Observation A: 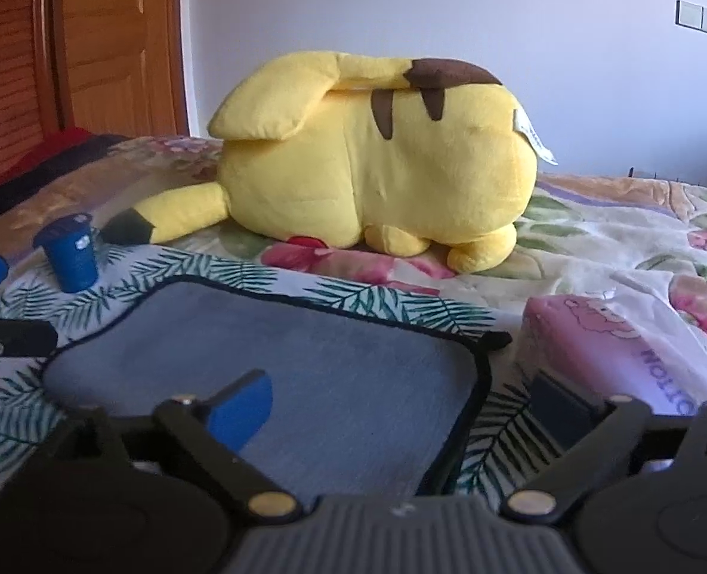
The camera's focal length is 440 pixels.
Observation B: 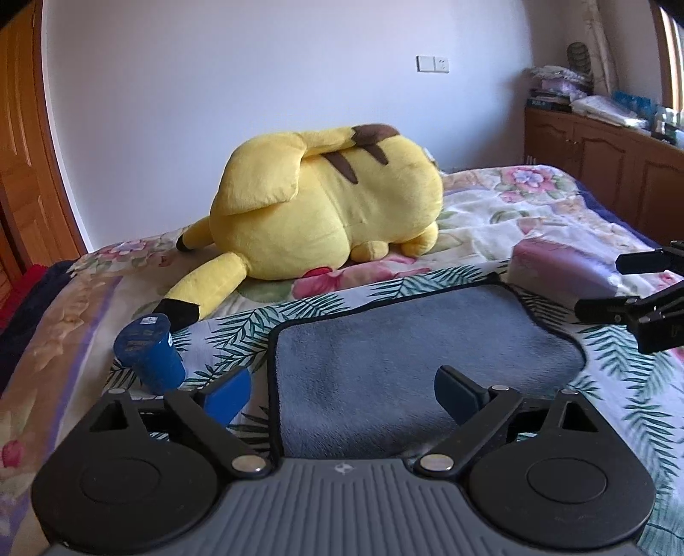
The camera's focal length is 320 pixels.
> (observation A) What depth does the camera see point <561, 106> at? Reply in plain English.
Point <561, 106> sits about 1172 mm away.
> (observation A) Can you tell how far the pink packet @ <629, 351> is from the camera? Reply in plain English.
Close to 210 mm.
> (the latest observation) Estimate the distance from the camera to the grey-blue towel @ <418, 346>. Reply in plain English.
About 296 mm from the camera.
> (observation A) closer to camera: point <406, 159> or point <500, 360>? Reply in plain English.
Point <500, 360>, I think.
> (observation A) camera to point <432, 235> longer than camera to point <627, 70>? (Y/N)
N.
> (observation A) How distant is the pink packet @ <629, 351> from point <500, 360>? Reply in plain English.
That's roughly 103 mm.
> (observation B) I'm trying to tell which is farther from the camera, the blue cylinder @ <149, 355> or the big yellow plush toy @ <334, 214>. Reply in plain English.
The big yellow plush toy is more distant.
